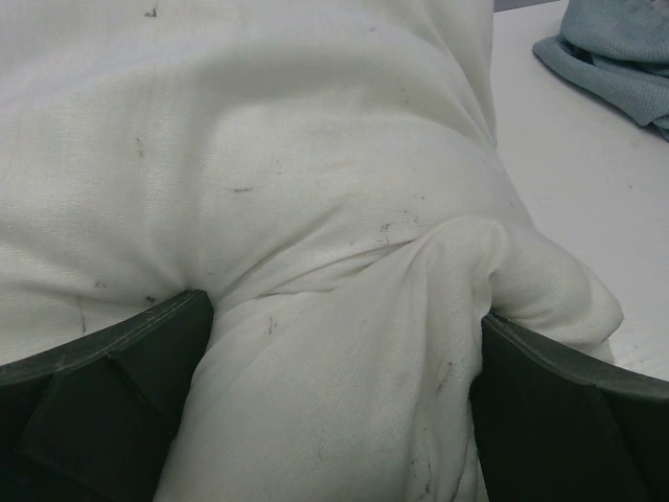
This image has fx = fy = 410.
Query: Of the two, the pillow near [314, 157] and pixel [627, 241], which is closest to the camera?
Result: the pillow near [314, 157]
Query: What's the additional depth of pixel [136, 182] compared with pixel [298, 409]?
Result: approx. 20 mm
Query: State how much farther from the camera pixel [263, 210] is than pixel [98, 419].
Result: approx. 32 mm
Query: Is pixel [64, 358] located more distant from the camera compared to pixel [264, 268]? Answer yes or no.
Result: no
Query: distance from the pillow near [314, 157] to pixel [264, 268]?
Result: approx. 36 mm
